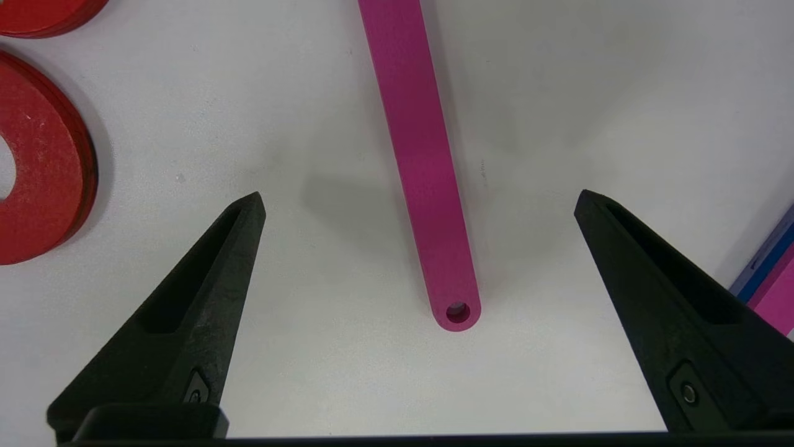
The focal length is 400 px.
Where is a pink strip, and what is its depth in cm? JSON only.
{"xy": [414, 121], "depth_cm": 12.9}
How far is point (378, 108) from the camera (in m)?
0.13
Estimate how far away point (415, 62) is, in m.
0.12
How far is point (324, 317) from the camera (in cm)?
15.5
